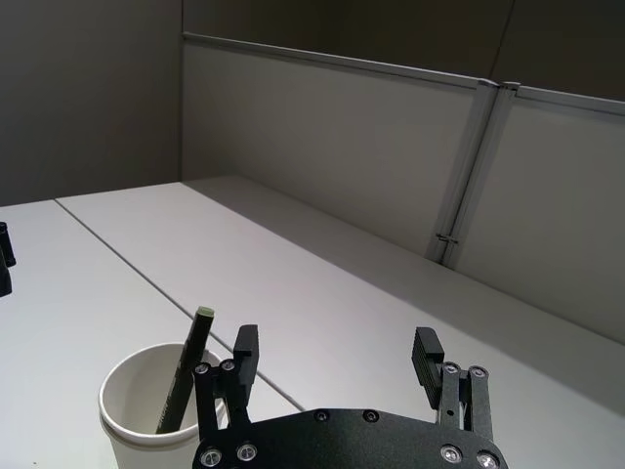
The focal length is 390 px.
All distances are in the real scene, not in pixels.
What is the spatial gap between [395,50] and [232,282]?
6.665ft

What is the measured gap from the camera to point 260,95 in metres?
1.04

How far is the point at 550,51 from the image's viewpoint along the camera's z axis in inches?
74.19

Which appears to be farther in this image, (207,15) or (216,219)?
(207,15)

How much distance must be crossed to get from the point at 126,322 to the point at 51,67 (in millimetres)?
1211

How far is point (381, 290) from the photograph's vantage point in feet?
2.30

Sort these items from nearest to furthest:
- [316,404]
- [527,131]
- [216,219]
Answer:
[316,404]
[527,131]
[216,219]

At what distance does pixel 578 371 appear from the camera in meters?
0.59

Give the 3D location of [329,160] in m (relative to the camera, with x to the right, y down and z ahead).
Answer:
(0.038, -0.187, 0.961)

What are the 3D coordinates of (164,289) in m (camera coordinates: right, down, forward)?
(-0.232, 0.084, 0.593)

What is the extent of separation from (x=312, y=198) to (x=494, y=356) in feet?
1.97

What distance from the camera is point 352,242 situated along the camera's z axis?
862 millimetres

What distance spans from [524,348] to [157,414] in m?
0.56

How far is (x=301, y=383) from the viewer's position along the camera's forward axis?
0.47 meters

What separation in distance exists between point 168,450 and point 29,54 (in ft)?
4.80

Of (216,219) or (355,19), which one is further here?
(355,19)

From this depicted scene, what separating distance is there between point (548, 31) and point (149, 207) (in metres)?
2.04

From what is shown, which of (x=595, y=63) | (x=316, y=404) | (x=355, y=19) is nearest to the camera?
(x=316, y=404)

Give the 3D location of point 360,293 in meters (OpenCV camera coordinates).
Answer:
(0.082, 0.103, 0.682)

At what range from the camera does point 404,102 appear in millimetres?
802

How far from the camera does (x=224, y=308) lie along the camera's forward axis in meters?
0.58

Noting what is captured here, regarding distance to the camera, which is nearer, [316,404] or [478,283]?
[316,404]

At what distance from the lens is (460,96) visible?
2.403ft
